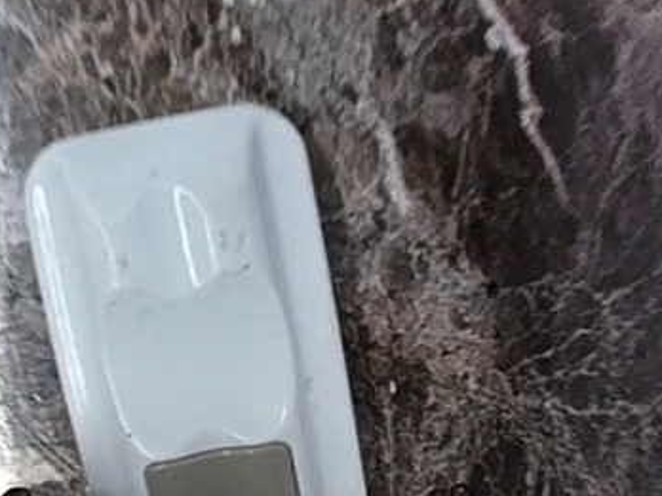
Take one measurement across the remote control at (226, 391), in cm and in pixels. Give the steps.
True size ~ 4.7 cm
Opposite edges: (70, 421), (345, 369)
Size in pixels = sqrt((345 - 70)**2 + (421 - 369)**2) = 280 px
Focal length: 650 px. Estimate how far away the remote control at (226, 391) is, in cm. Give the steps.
Distance from the camera = focal length * true size / size in pixels = 650 * 4.7 / 280 = 10.9 cm
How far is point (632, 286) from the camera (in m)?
0.123
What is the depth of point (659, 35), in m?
0.124
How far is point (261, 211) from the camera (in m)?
0.104
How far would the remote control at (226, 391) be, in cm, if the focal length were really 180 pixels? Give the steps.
Distance from the camera = focal length * true size / size in pixels = 180 * 4.7 / 280 = 3.0 cm
